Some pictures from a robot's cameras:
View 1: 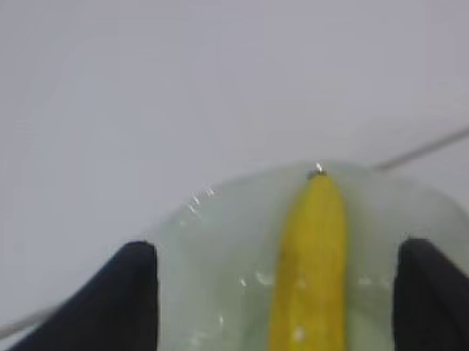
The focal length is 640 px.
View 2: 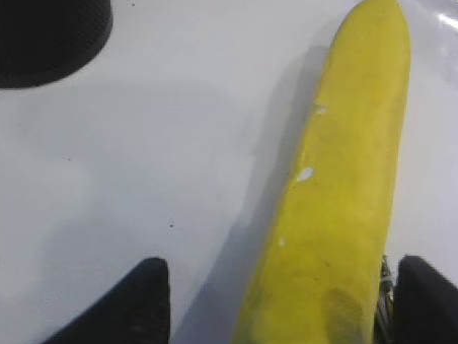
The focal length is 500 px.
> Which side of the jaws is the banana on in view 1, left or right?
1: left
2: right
2
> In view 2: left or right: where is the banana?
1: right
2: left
1
